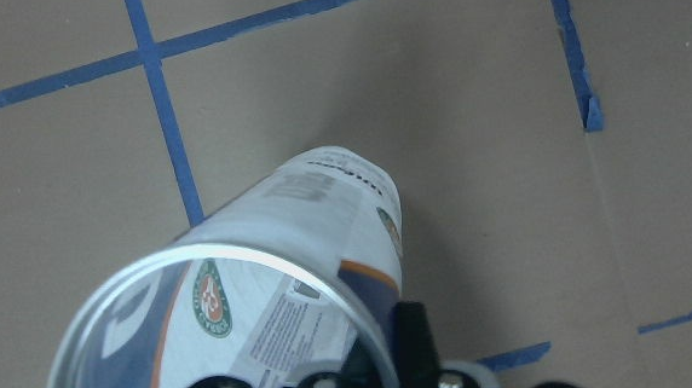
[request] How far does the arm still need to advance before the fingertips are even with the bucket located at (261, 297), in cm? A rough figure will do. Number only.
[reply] 6
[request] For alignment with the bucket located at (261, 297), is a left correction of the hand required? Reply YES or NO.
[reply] YES
